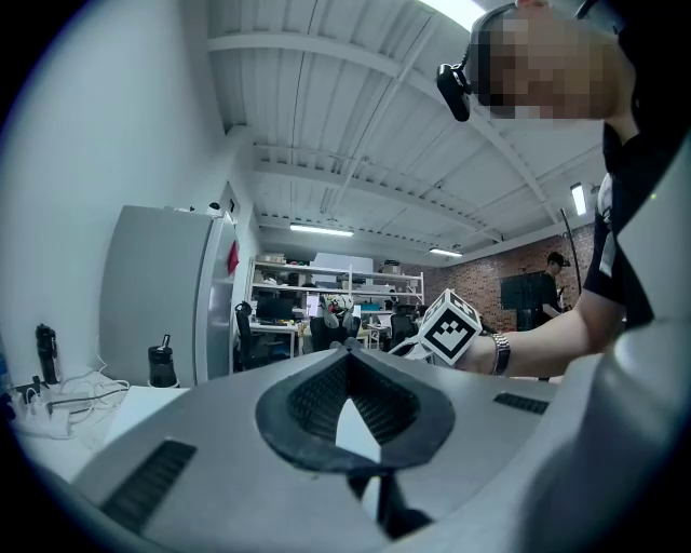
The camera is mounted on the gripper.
point (374,344) or point (409,295) nearer to camera
A) point (374,344)
B) point (409,295)
Answer: A)
Range to point (403,256)?
A) 6.57m
B) 9.99m
C) 4.32m
D) 15.20m
Answer: C)
Length of the straight line joining point (403,256) and point (409,295)?
A) 1.10m
B) 2.27m
Answer: A)
Please tell me the depth of point (432,329) as seen from the camera.
A) 0.20m
B) 0.13m
Answer: A)
Which one is farther, camera-wise: point (419,165) or point (333,238)?
A) point (333,238)
B) point (419,165)
Answer: A)
For this image, determine the depth of point (272,198).
A) 1.34m
B) 2.65m
Answer: B)
Estimate the distance that separates point (333,238) and point (374,344).
A) 1.27m
B) 2.57m
Answer: B)
